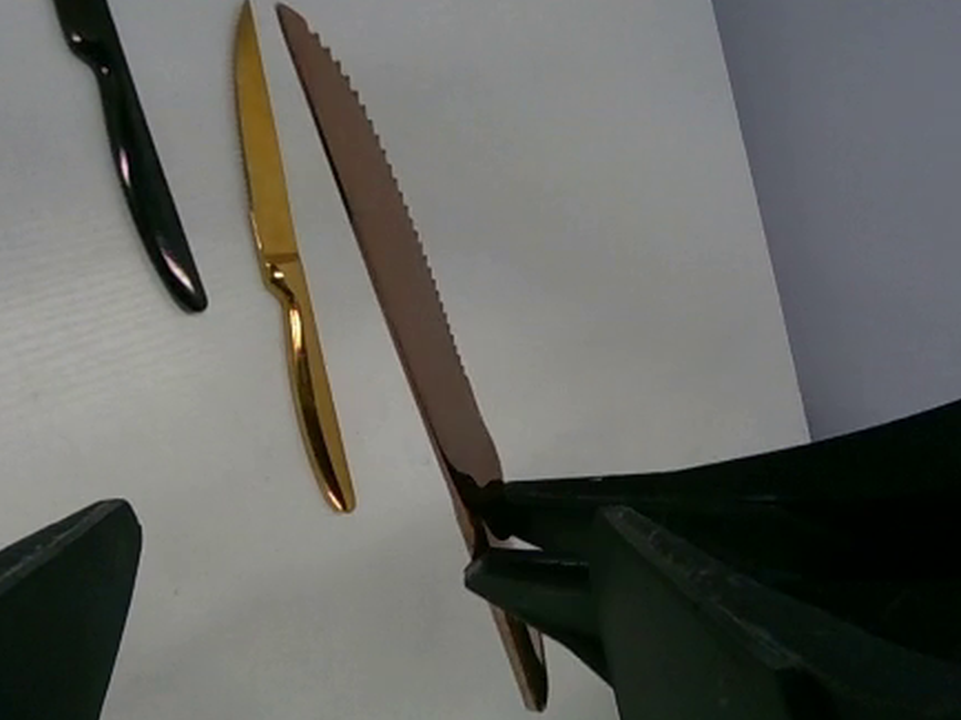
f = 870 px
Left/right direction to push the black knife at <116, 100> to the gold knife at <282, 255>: right.
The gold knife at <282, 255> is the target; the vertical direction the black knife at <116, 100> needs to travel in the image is down.
